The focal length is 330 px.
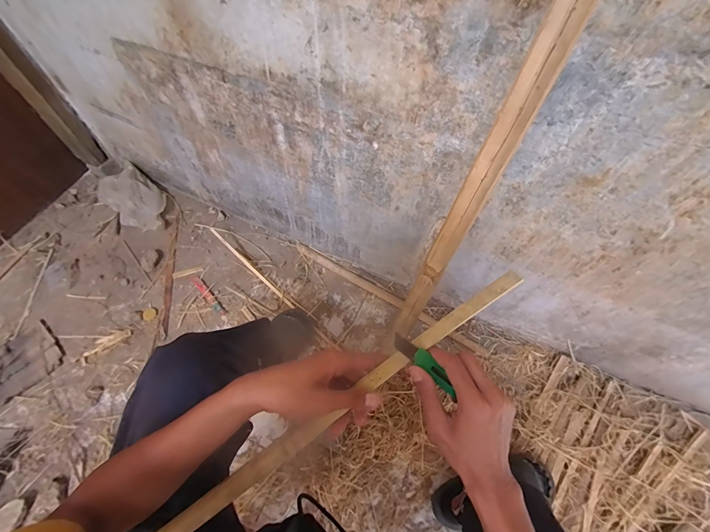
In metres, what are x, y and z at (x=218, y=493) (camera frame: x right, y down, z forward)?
(-0.163, 0.273, 0.396)

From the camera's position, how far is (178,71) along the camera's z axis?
0.730 m

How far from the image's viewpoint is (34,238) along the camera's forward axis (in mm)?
1089

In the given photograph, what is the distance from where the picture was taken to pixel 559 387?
3.015 feet

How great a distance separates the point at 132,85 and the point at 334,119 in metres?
0.577

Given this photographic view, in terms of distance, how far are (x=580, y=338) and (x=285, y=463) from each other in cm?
83.0

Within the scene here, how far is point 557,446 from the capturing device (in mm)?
819

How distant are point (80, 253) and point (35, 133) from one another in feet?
1.338

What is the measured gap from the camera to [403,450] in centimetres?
80.8

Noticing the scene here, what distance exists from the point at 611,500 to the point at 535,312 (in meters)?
0.457

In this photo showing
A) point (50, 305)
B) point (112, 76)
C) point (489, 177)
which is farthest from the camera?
point (50, 305)

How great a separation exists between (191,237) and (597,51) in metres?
1.128

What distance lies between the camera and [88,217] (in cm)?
114.5

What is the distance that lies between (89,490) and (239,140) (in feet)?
2.425

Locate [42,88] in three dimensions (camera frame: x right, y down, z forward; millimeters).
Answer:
(-930, -529, 983)

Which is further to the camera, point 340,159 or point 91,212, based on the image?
point 91,212

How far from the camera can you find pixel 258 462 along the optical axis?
15.33 inches

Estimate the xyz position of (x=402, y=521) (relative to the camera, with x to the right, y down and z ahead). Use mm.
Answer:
(112, 607, 786)

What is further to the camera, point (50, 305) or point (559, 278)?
point (50, 305)

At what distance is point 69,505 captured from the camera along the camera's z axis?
0.360 m

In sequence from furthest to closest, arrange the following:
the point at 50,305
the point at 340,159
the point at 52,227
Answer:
1. the point at 52,227
2. the point at 50,305
3. the point at 340,159

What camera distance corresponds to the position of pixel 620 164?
0.495m

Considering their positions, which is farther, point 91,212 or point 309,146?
point 91,212
